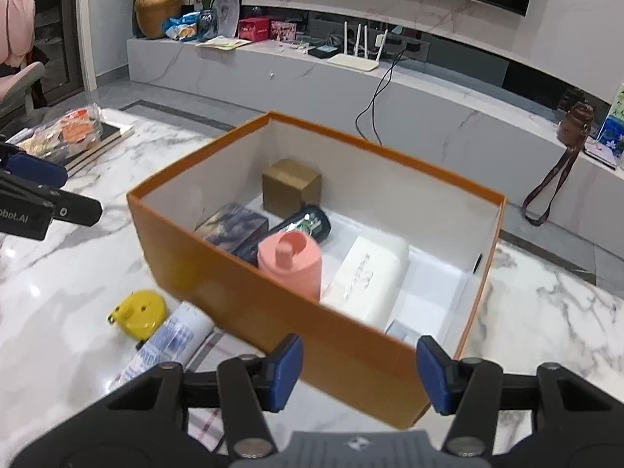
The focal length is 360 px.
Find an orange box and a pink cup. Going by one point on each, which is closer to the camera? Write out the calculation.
Orange box: at (448, 217), depth ≈ 37.6 cm
Pink cup: at (289, 256), depth ≈ 28.0 cm
Comparison: 28.0 < 37.6
Answer: pink cup
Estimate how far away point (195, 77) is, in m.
1.604
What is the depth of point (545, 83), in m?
1.217
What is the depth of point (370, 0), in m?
1.265
